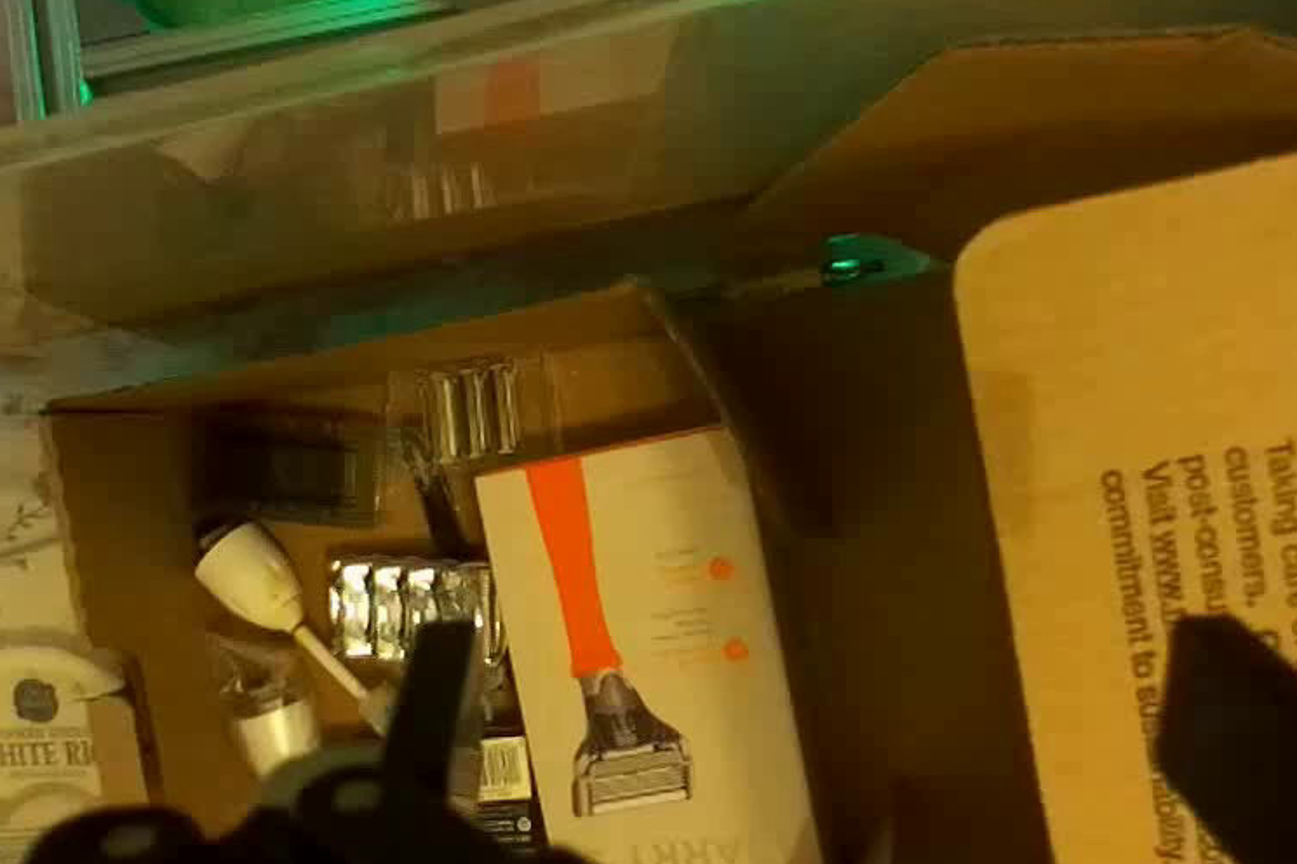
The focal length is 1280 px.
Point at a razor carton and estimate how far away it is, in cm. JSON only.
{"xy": [650, 669], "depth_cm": 49.1}
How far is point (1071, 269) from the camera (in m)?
0.230
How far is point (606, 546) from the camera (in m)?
0.492
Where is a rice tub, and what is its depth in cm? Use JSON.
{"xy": [6, 777], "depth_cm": 60.4}
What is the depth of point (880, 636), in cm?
49.7
